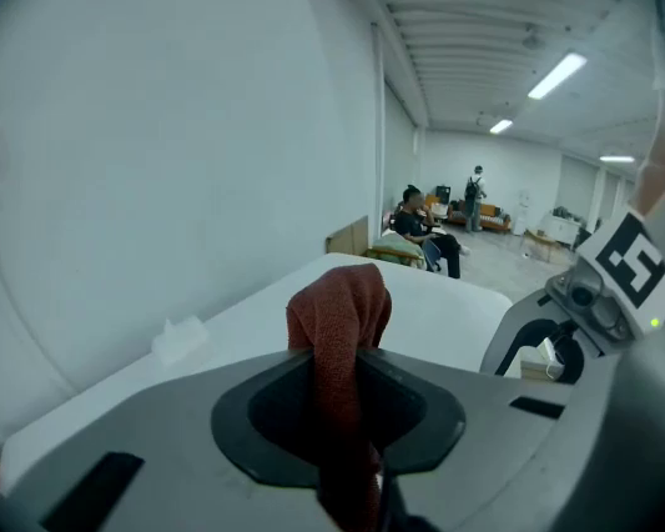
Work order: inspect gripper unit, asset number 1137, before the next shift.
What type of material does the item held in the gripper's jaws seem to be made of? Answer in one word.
Fabric
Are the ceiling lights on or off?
They are on
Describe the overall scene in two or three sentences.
A gripper holds a reddish-brown cloth above a white table beside a plain white wall. In the background of the large, pale room, one person sits on a chair while another stands farther back wearing a backpack. Long ceiling lights run overhead, and some furniture is placed near the far wall.
If I'm looking through this camera, how far away is point (343, 291)? Report lengths in cm.
~11.3 cm
Can you tell if the spot at (339, 309) is closer to the camera than point (371, 372)? (yes/no)
no
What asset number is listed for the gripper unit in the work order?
Asset number 1137
